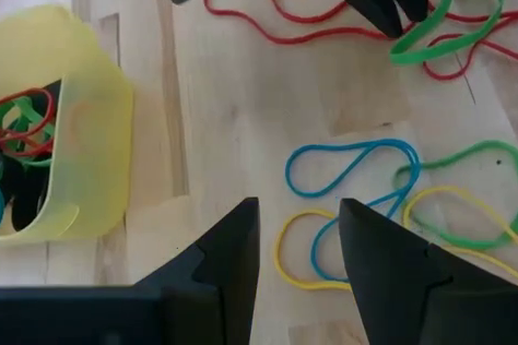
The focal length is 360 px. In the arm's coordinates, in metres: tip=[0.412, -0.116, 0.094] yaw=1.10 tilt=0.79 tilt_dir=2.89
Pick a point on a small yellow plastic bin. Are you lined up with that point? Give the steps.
Small yellow plastic bin: pixel (28, 50)
Going straight down, the gripper lands at: (322, 250)
Gap right in the image ≈ -0.170 m
Gap up in the image ≈ 0.119 m
Image right, in the arm's axes = (cos(yaw), sin(yaw)) = (cos(1.10), sin(1.10)) = (0.454, 0.891)
Image up, in the arm's axes = (-sin(yaw), cos(yaw)) = (-0.891, 0.454)
Move = gap right · image right + gap up · image up = -0.170 · (0.454, 0.891) + 0.119 · (-0.891, 0.454) = (-0.183, -0.097) m
Target = tip + move = (0.412, -0.116) + (-0.183, -0.097) = (0.229, -0.213) m
Distance to move = √((-0.183)² + (-0.097)²) = 0.207 m
Lined up (within 0.02 m)? 0.207 ≥ 0.02, so no
